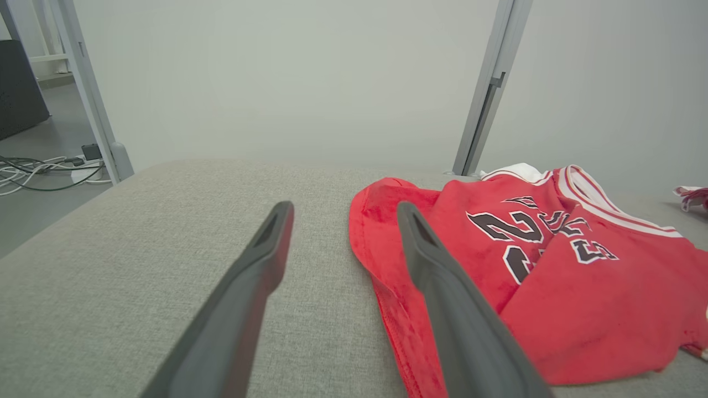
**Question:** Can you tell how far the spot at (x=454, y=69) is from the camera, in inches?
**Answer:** 24.1 inches

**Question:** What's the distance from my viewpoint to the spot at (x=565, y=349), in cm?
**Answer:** 16.4 centimetres

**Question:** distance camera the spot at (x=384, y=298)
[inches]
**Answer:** 7.7 inches

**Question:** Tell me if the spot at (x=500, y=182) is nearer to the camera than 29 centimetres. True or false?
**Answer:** false

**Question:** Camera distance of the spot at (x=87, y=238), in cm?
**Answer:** 26.5 centimetres

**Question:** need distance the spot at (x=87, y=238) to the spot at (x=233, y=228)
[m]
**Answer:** 0.147 metres

